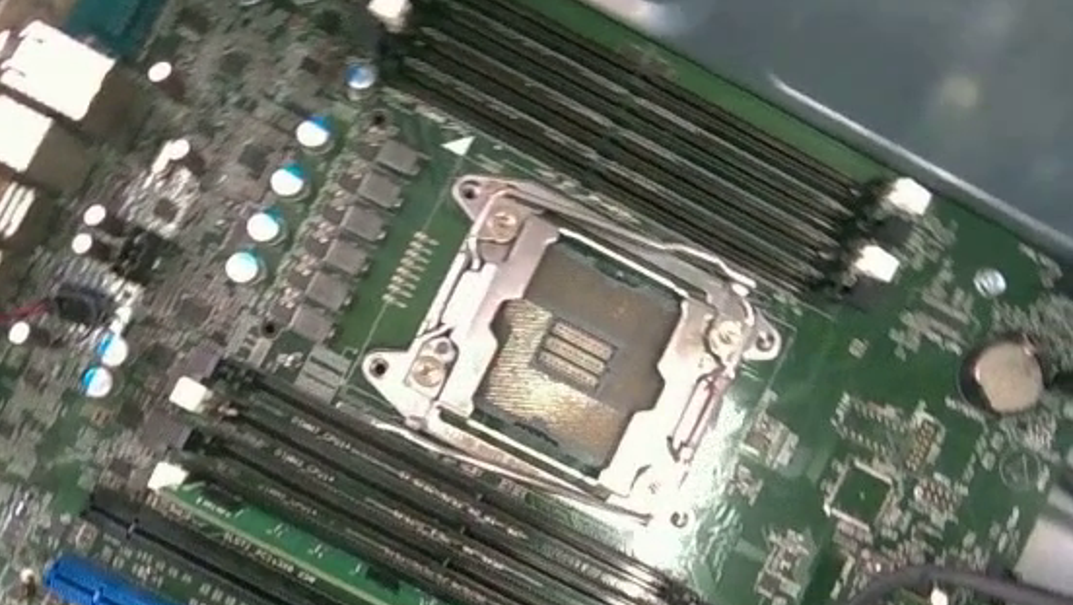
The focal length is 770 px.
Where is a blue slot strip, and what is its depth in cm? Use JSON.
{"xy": [80, 582], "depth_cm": 20.2}
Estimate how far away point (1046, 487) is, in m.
0.22
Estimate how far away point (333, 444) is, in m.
0.21
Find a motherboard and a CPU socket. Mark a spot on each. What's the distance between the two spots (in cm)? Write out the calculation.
Motherboard: pixel (459, 320), depth ≈ 21.0 cm
CPU socket: pixel (572, 358), depth ≈ 21.7 cm
Gap in the image plane ≈ 3.4 cm
Depth gap = 21.7 - 21.0 = 0.7 cm
Total distance = √(gap in the image plane² + depth gap²) = √(3.4² + 0.7²) = 3.5 cm
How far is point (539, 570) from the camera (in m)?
0.21
